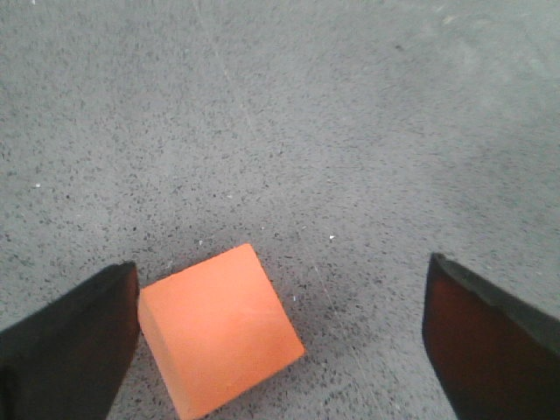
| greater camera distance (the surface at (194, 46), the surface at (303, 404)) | the surface at (194, 46) |
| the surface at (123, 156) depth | 29.8 centimeters |
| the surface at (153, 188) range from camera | 29.2 centimeters |
